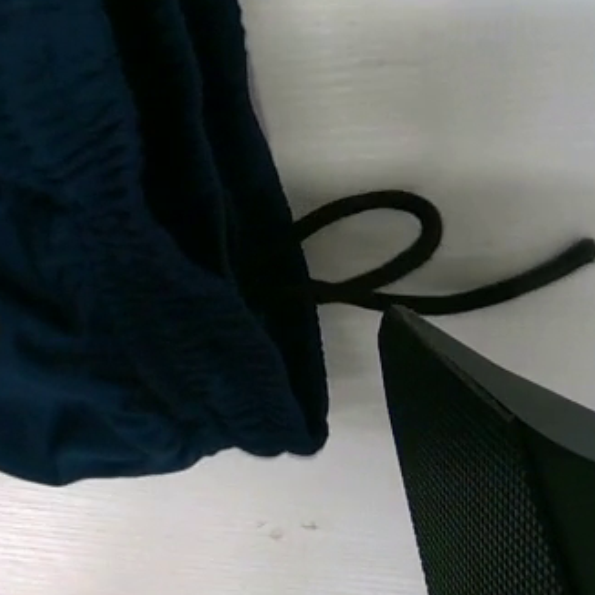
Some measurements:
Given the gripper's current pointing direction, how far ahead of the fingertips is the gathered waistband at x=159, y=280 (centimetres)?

2.9

